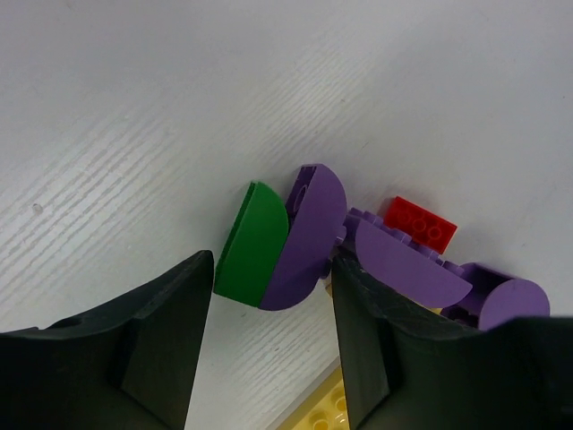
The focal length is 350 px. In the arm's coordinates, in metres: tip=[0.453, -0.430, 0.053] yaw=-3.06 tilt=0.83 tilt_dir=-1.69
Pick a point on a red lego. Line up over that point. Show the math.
Red lego: at (431, 230)
Spot straight below the gripper: (270, 260)
Offset right in the picture: about 0.078 m
Offset up in the picture: about 0.011 m
Picture right, in the arm's axes = (cos(yaw), sin(yaw)) = (cos(-3.06), sin(-3.06)) = (-0.997, -0.082)
Picture up, in the arm's axes = (-sin(yaw), cos(yaw)) = (0.082, -0.997)
Move = offset right * picture right + offset up * picture up = 0.078 * (-0.997, -0.082) + 0.011 * (0.082, -0.997) = (-0.077, -0.017) m
New position = tip + move = (0.453, -0.430) + (-0.077, -0.017) = (0.376, -0.447) m
Length of the move = sqrt((-0.077)^2 + (-0.017)^2) = 0.079 m
Already lined up (within 0.02 m)? 0.079 >= 0.02, so no
